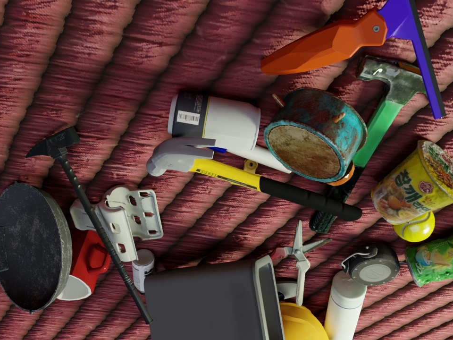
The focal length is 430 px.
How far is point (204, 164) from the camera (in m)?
0.602
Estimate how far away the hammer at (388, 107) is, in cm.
63.6
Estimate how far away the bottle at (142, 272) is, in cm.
83.5
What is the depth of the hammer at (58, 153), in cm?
65.9
